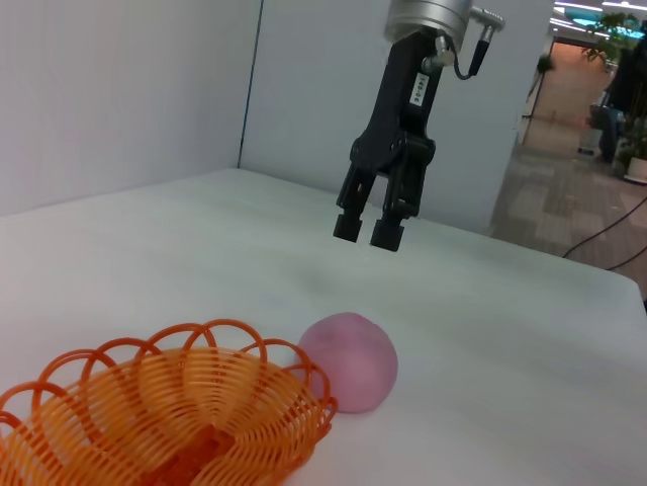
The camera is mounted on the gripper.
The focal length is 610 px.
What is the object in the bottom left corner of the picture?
It is an orange woven basket with a looped rim.
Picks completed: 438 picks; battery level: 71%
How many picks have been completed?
438 picks have been completed.
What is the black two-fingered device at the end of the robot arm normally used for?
Gripping and picking up objects
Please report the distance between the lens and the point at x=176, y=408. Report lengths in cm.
30.7 cm
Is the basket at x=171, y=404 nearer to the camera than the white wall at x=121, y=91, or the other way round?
the basket
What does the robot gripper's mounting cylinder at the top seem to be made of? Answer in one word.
Metal
